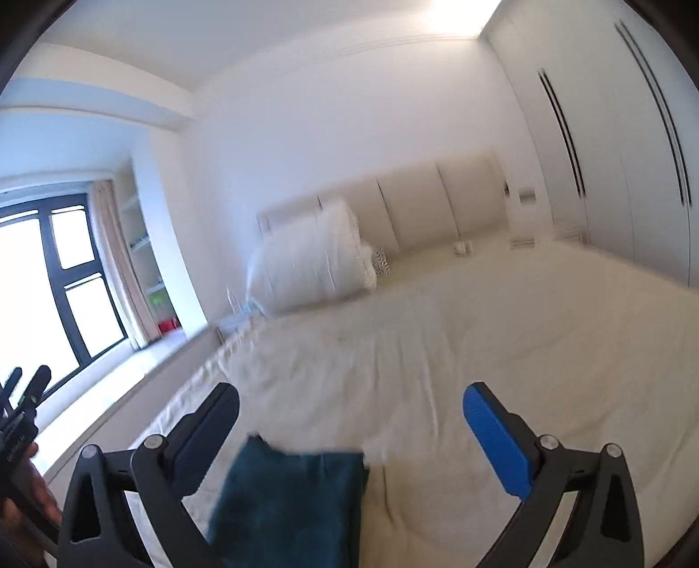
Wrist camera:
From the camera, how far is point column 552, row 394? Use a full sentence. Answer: The z-distance from the camera to point column 552, row 394 is 36 cm.
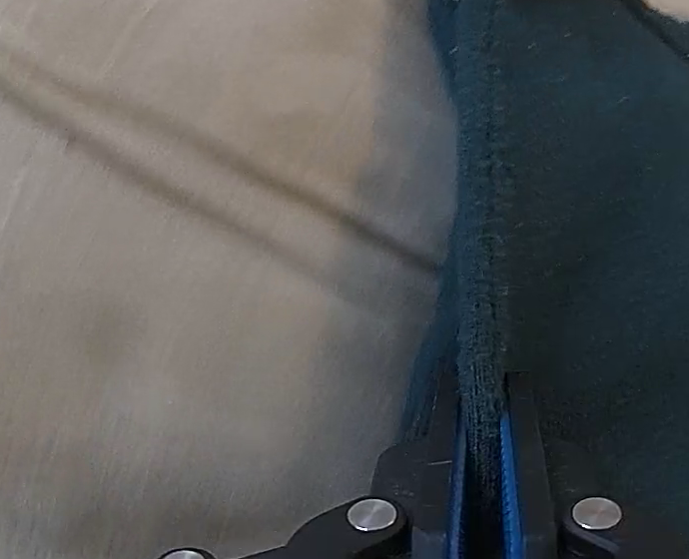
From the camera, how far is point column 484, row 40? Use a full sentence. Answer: The z-distance from the camera to point column 484, row 40 is 17 cm.
